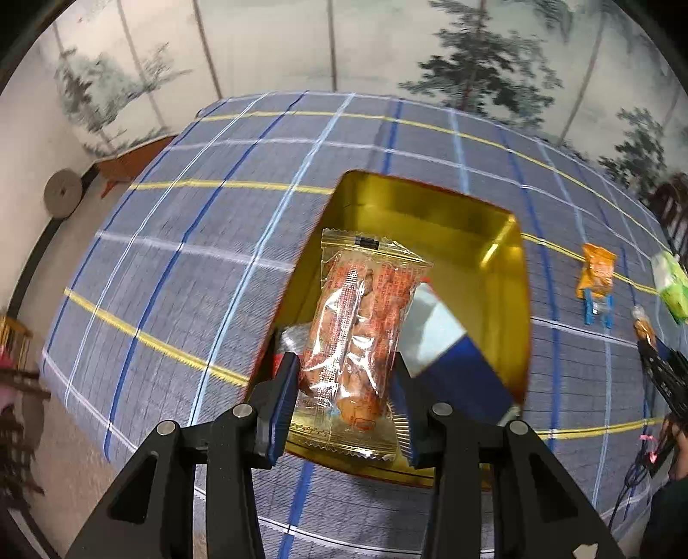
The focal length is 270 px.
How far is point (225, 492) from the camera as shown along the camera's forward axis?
44mm

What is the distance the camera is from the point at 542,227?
264 millimetres

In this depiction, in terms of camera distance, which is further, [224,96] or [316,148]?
[224,96]

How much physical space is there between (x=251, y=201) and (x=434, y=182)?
0.22 metres

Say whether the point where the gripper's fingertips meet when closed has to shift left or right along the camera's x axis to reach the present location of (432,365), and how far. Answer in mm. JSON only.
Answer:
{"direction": "right", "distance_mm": 52}

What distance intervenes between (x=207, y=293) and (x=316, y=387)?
0.577 ft

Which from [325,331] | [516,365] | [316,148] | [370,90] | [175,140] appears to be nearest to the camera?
[325,331]

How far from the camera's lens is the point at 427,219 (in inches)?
10.13

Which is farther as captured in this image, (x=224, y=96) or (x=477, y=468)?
(x=224, y=96)

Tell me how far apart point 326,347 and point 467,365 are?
9.0 cm

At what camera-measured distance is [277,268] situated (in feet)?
0.79

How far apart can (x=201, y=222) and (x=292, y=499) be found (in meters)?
0.30

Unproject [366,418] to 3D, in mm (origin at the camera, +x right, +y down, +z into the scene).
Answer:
(10, 54, 103)

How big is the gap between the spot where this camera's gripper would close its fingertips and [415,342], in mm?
47

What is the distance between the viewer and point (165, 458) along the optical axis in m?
0.05

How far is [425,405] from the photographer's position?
81 mm

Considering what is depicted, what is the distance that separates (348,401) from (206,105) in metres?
1.33

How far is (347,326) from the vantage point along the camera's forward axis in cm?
11.5

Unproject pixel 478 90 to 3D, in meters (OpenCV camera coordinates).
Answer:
(0.480, -0.715, 0.642)

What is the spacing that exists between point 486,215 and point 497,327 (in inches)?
4.21

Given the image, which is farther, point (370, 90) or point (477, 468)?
point (370, 90)

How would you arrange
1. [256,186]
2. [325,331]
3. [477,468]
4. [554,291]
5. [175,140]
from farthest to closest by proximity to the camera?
[175,140], [256,186], [554,291], [325,331], [477,468]

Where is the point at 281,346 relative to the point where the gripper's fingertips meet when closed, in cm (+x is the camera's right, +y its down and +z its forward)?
(-4.1, 0.1, 3.8)

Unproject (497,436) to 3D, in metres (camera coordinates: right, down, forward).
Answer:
(0.050, 0.047, 0.066)

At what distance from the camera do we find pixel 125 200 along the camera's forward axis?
1.047 feet

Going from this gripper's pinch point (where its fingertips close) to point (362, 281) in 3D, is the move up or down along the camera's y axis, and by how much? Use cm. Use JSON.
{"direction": "up", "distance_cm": 4.0}

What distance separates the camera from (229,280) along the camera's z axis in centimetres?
23.7
